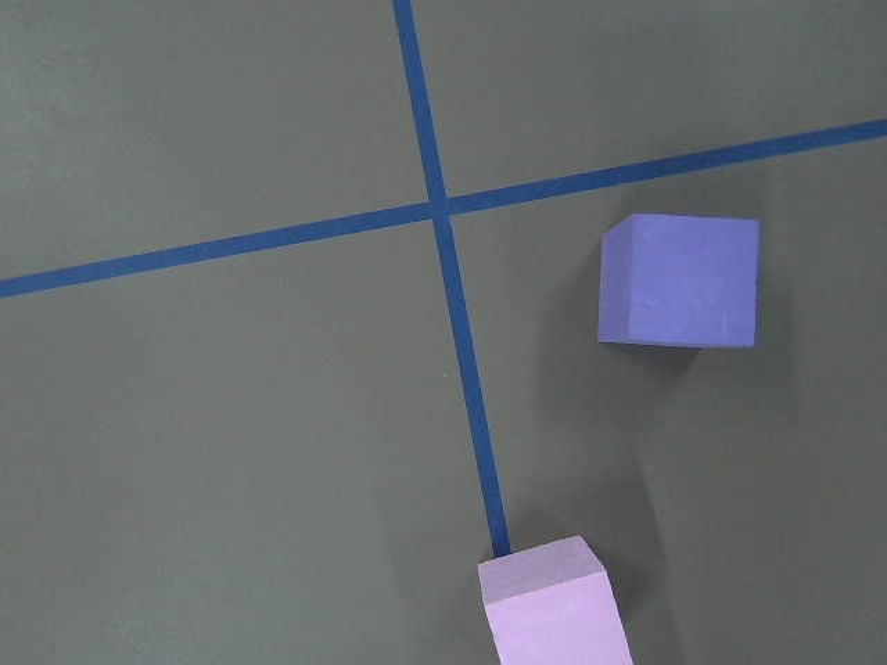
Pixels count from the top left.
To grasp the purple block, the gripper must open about 3 inches.
